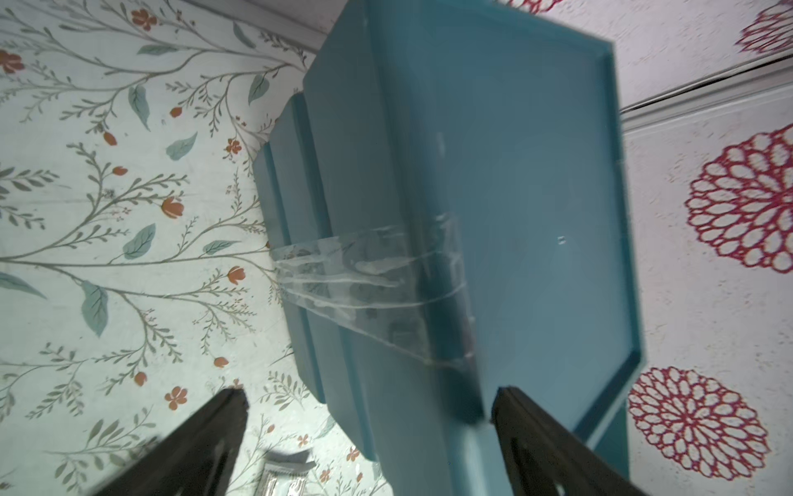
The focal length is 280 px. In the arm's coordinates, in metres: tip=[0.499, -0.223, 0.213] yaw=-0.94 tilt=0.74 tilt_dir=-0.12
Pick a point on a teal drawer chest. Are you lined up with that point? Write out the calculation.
Teal drawer chest: at (494, 193)
Going straight down, the gripper lands at: (263, 311)
Gap right in the image ≈ 0.046 m
Gap up in the image ≈ 0.071 m
Image right, in the arm's axes = (cos(yaw), sin(yaw)) = (cos(-0.94), sin(-0.94)) = (0.590, -0.808)
Image up, in the arm's axes = (-sin(yaw), cos(yaw)) = (0.808, 0.590)
Move = gap right × image right + gap up × image up = 0.046 × (0.590, -0.808) + 0.071 × (0.808, 0.590) = (0.085, 0.005) m
Goal = tip + move = (0.499, -0.223) + (0.085, 0.005) = (0.584, -0.218) m
Distance to move = √(0.085² + 0.005²) = 0.085 m
Lined up (within 0.02 m)? 0.085 ≥ 0.02, so no
